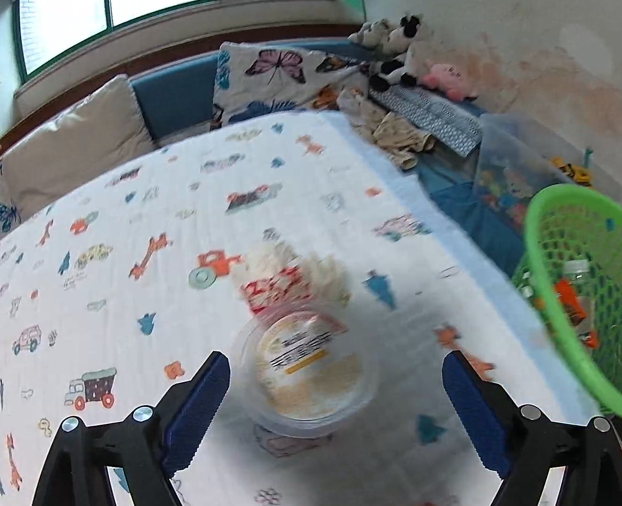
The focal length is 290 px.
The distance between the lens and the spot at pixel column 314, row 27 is 113.1 centimeters.
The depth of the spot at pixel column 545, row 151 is 66.2 centimeters.
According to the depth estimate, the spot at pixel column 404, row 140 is 88.6 centimeters from the camera.
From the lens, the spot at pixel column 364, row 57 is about 103.3 centimeters away.
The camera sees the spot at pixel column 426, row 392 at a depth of 14.3 centimeters.
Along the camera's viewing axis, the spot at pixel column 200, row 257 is 21.9 centimeters out.
